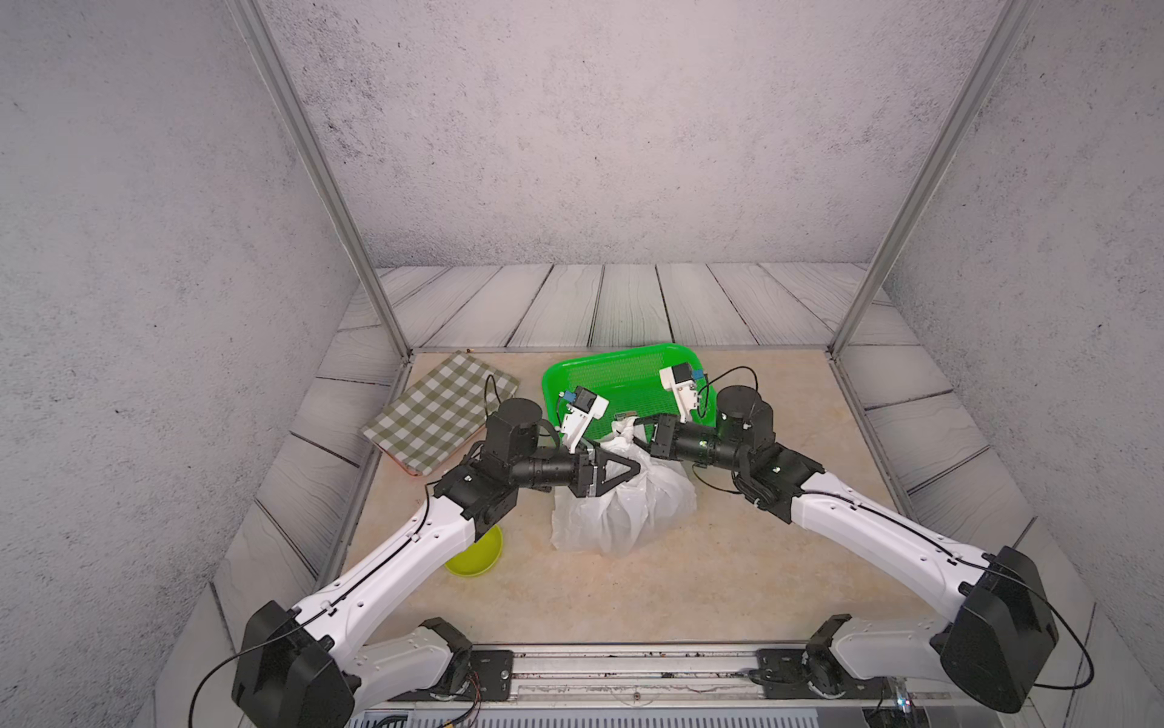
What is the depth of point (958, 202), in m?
0.856
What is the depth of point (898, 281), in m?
1.028
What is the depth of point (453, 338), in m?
1.254
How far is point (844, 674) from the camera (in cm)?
63.2
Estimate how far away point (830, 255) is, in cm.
106.5
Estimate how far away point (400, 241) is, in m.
1.031
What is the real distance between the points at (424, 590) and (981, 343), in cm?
109.6
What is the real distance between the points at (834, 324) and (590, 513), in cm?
89.1
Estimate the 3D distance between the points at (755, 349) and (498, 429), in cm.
89.6
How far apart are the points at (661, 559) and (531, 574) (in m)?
0.248
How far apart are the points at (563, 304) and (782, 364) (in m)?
0.601
